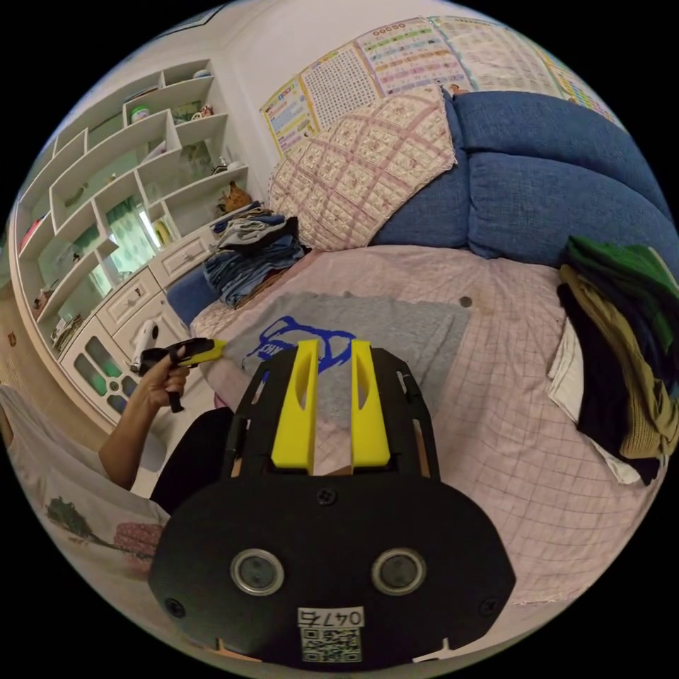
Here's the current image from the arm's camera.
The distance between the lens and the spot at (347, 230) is 67.8 cm.
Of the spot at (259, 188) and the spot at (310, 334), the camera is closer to the spot at (310, 334).
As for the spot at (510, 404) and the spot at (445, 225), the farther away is the spot at (445, 225).
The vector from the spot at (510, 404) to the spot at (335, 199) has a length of 80.2 cm.
